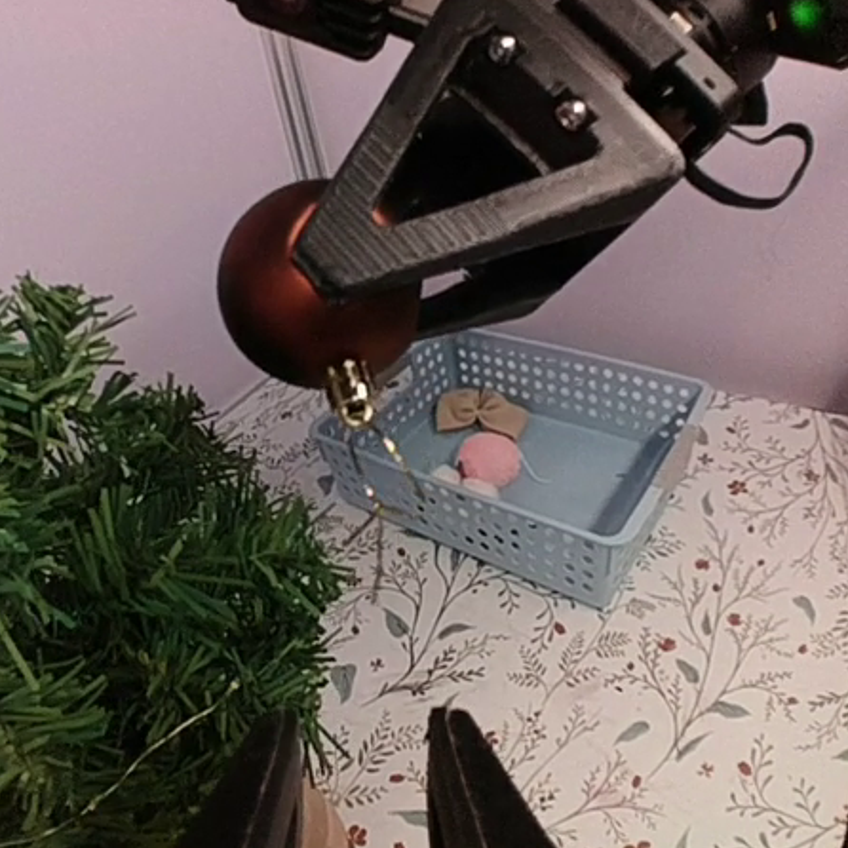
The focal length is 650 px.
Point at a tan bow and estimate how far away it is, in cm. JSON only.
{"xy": [464, 407], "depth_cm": 65.5}
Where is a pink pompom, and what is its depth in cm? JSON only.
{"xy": [489, 455], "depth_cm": 54.9}
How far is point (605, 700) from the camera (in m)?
0.379
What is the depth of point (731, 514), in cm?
48.0
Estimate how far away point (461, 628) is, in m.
0.456
